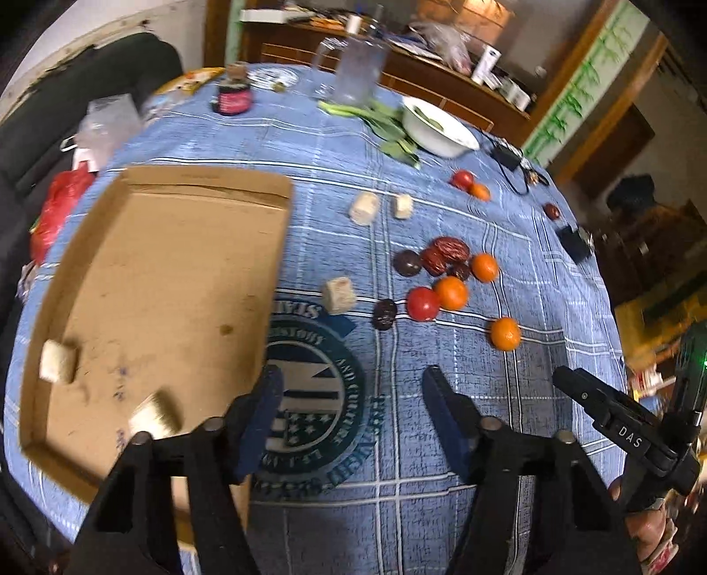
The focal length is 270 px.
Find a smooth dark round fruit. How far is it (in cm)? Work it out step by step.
Position in the image: (406, 262)
Opposite edges: (393, 268), (420, 259)
Apparent size = √((420 - 393)² + (268 - 259)²) = 28 px
Real size ≈ 2.7 cm
Distance = focal length · real size / apparent size = 270 · 2.7 / 28 = 26.0 cm
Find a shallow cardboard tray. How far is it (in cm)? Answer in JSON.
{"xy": [160, 290], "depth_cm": 18.6}
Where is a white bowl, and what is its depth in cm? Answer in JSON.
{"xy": [453, 140], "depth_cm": 33.5}
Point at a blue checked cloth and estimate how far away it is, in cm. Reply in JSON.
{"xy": [396, 518], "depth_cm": 15.5}
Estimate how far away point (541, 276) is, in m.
0.31
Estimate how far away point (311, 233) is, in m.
0.26
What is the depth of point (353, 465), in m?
0.17
